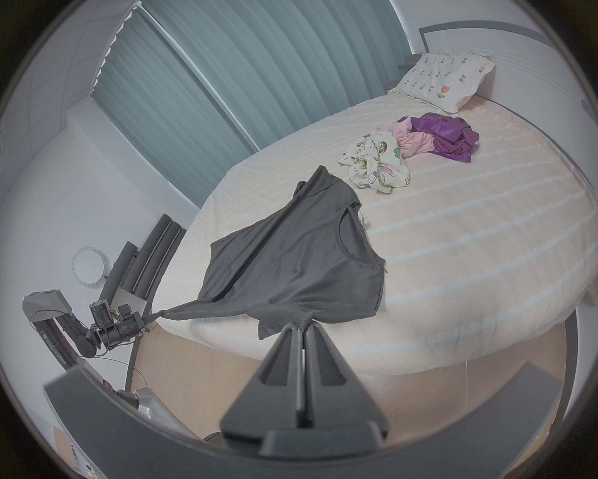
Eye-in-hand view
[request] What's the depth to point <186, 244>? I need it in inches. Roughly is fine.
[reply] That's 36 inches.
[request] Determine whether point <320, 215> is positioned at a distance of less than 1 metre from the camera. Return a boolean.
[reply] True
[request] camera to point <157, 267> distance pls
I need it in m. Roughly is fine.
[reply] Somewhere near 1.72 metres.
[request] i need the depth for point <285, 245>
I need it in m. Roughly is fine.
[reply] It's about 0.44 metres away.
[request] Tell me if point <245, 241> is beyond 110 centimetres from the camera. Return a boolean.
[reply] False
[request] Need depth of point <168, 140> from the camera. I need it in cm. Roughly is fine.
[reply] It's about 150 centimetres away.
